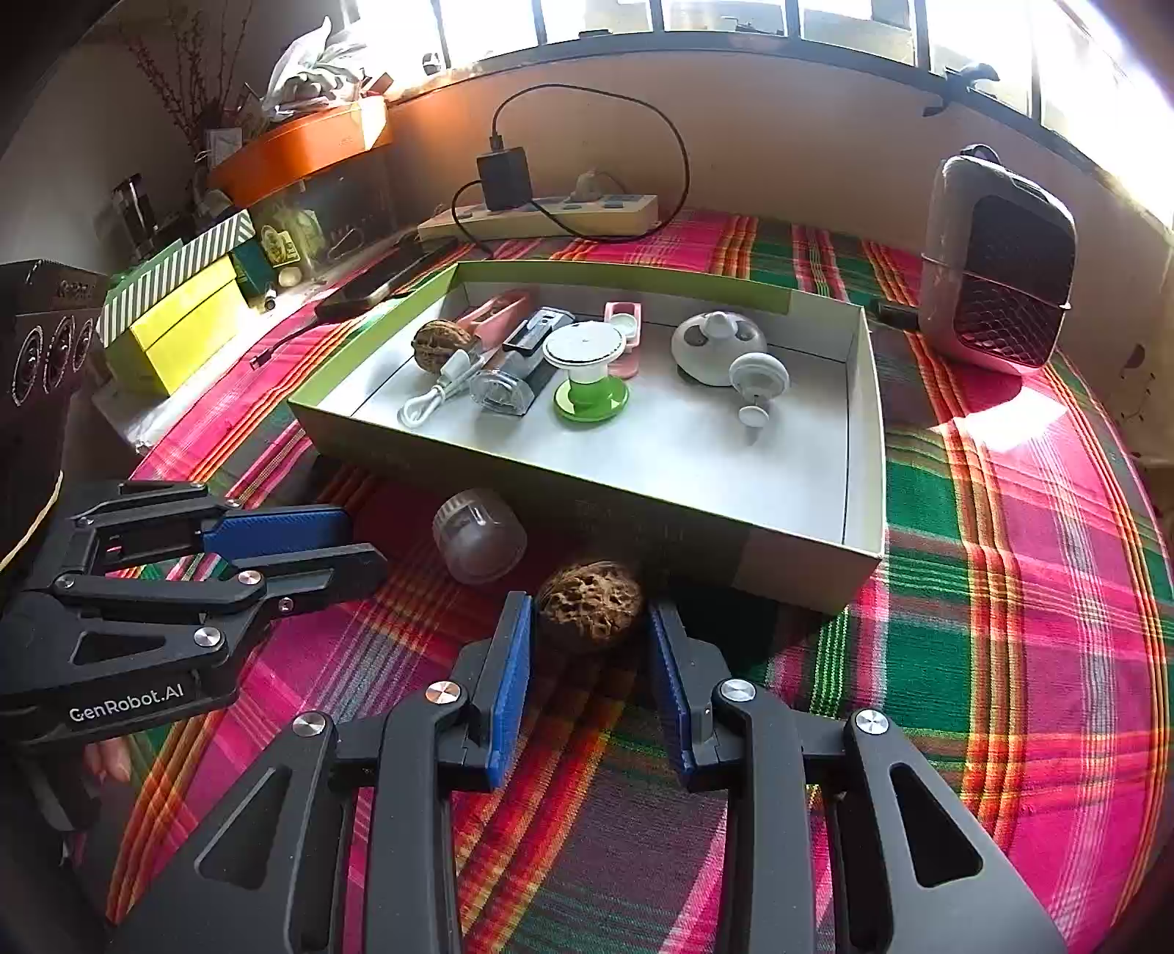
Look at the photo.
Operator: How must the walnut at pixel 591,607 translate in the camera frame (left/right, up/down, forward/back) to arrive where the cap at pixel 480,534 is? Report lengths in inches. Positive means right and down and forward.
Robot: [-1.3, -0.6, 0.8]
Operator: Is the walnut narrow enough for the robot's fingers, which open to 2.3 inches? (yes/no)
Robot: Yes.
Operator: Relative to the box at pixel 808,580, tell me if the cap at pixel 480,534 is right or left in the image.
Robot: left
